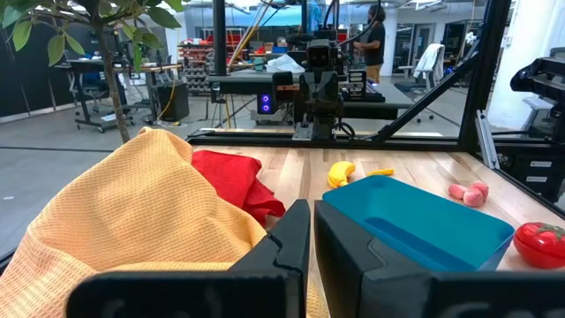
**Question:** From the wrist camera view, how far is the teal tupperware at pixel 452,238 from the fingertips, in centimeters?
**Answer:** 31.7

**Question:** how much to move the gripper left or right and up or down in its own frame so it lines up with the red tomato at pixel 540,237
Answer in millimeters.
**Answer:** right by 294, down by 150

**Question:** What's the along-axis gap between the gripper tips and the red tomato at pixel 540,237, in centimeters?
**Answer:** 18.9

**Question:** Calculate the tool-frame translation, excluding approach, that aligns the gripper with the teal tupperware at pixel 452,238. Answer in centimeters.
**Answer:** right by 19.4, down by 15.6

